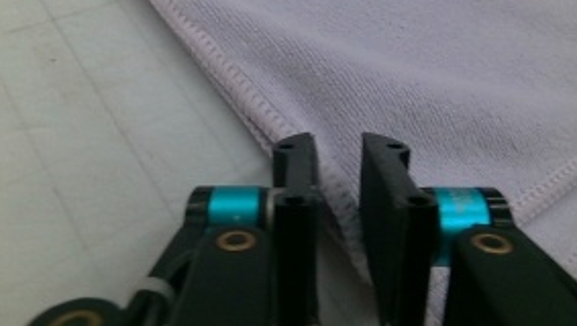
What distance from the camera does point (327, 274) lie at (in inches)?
4.01

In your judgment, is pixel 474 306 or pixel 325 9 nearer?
pixel 474 306

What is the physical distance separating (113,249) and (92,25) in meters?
0.073

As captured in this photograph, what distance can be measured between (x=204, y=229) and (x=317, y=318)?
2.8 centimetres

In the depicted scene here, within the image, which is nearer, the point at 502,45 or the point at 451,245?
the point at 451,245

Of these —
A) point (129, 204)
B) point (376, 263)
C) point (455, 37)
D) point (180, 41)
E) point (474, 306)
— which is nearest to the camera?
point (474, 306)

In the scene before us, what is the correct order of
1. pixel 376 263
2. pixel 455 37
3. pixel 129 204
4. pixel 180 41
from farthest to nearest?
pixel 455 37 > pixel 180 41 > pixel 129 204 > pixel 376 263

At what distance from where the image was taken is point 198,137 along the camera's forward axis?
0.394ft

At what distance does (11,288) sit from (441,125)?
112 millimetres

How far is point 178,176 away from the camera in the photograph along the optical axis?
113 mm

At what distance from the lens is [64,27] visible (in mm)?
131

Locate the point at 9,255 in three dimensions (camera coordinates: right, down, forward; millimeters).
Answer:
(-60, 20, 96)

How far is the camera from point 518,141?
0.420 feet

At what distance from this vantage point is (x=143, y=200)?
0.108m

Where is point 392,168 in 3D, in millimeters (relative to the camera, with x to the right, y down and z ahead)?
(20, 1, 84)

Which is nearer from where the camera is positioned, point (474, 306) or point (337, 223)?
point (474, 306)

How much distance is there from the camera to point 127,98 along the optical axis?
122mm

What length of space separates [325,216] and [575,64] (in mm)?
130

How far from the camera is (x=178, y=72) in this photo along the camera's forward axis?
5.08 inches

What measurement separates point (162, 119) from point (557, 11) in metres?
0.165

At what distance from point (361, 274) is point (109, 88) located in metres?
0.084

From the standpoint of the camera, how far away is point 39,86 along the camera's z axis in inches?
4.70

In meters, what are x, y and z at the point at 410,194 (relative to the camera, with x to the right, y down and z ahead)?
(0.021, 0.005, 0.076)
